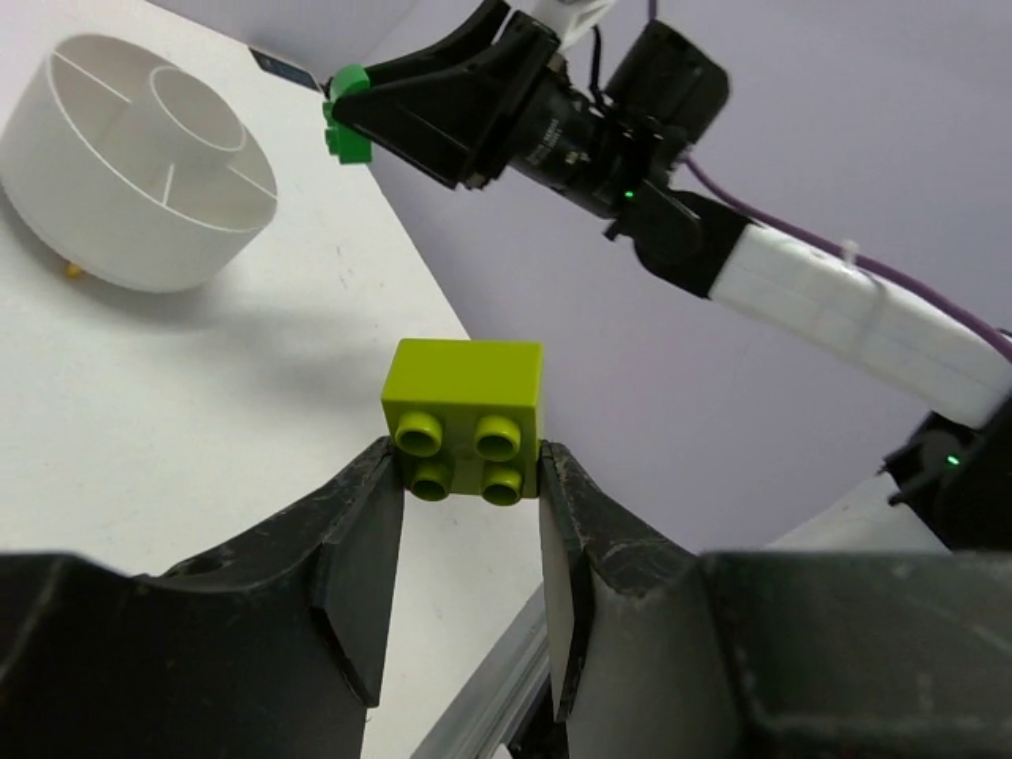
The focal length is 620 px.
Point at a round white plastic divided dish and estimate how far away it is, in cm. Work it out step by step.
Location: (169, 154)
Edge pixels: (71, 263), (199, 81)
Apparent size = √((199 - 71)² + (263 - 81)²) = 223 px
Physical size ≈ 14.2 cm
Distance from the camera = focal length · physical size / apparent size = 620 · 14.2 / 223 = 39.5 cm
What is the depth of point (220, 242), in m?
0.392
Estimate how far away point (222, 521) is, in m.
0.390
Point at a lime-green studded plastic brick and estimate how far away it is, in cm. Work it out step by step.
Location: (462, 399)
Edge pixels: (387, 420), (540, 424)
Apparent size = √((540 - 387)² + (424 - 420)²) = 153 px
Physical size ≈ 3.2 cm
Distance from the camera = focal length · physical size / apparent size = 620 · 3.2 / 153 = 13.0 cm
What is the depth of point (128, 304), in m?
0.414
